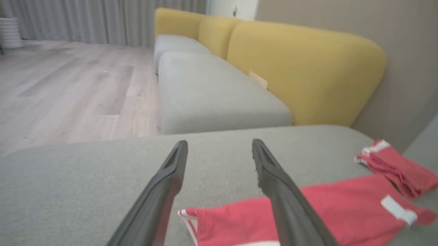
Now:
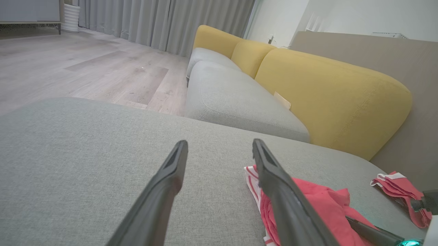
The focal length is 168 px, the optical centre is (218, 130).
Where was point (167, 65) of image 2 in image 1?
[131, 61]
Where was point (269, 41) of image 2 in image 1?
[234, 13]
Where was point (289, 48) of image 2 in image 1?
[255, 18]
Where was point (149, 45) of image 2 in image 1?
[107, 42]
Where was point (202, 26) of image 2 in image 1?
[159, 10]
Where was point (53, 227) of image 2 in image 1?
out of view
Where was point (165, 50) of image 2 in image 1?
[126, 44]
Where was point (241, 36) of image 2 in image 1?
[204, 10]
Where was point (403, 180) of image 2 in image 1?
[388, 150]
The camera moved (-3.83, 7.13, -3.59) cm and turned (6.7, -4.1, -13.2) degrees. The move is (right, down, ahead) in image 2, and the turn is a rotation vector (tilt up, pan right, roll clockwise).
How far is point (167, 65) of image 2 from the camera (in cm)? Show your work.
In image 1: (131, 61)
Lens distortion: small
With the camera's turn undone = (131, 61) rotated by (-6.7, 4.1, 13.2) degrees = (163, 69)
Shift in x = 163 - 167 = -4 px, too small to triangulate
Depth by eye: about 244.8 cm
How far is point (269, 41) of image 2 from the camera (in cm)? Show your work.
In image 1: (234, 13)
Lens distortion: small
With the camera's turn undone = (234, 13) rotated by (-6.7, 4.1, 13.2) degrees = (267, 46)
Shift in y = 46 - 41 = 5 px, too small to triangulate
Depth by eye: about 223.4 cm
